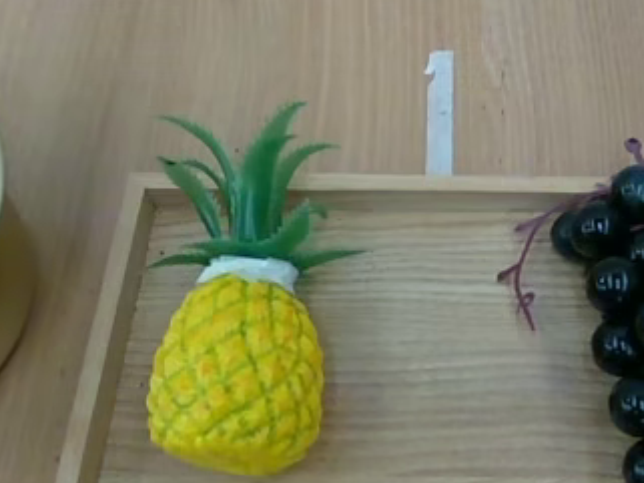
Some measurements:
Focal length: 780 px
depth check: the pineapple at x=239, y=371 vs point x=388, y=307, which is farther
point x=388, y=307

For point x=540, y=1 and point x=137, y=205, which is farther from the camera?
point x=540, y=1

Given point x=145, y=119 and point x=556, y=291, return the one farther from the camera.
point x=145, y=119

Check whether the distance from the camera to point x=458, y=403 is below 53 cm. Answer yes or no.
yes

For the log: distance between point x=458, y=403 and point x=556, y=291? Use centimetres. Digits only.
6.2

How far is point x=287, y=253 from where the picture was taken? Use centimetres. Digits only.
28.3

